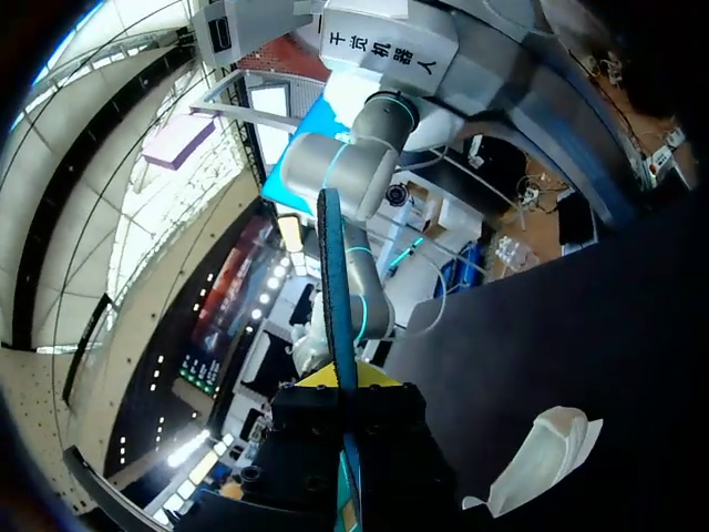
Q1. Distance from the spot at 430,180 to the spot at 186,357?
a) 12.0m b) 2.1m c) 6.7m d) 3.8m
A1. c)

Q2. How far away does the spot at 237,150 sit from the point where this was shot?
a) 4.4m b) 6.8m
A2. a)

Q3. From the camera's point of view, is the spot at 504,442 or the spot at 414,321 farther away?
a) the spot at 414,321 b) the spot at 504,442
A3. a)

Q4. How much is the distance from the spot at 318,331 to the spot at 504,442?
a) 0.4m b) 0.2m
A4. a)

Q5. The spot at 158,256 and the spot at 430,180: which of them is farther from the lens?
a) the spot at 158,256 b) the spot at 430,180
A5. a)

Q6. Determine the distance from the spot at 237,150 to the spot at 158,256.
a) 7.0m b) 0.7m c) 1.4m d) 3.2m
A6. d)

